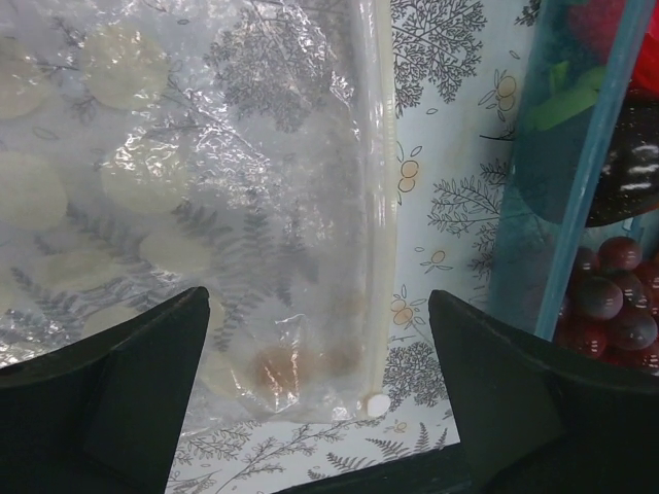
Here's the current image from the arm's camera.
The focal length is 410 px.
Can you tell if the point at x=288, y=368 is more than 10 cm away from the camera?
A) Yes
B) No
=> A) Yes
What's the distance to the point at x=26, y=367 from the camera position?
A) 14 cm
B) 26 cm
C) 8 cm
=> C) 8 cm
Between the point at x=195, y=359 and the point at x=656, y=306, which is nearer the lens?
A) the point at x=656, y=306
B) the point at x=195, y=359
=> B) the point at x=195, y=359
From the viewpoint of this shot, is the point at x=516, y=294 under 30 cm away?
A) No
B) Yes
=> B) Yes
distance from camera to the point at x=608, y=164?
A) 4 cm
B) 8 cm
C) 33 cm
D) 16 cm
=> D) 16 cm
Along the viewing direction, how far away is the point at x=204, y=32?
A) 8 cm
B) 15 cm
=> B) 15 cm
